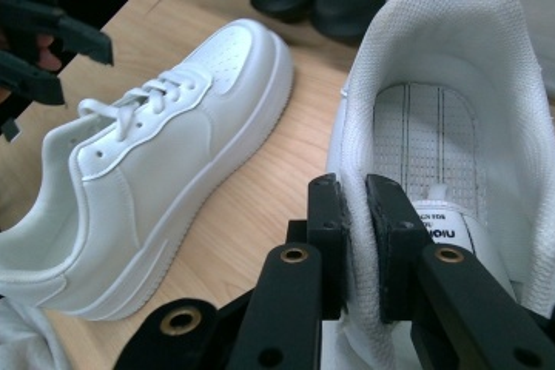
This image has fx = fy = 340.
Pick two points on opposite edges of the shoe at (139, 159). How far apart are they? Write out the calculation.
Actual size ≈ 25.4 cm
Endpoints: (33, 305), (242, 20)
Size in pixels = √((242 − 33)² + (305 − 20)²) = 353 px
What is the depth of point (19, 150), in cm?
42.9
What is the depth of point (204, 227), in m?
0.277
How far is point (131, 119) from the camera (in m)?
0.221
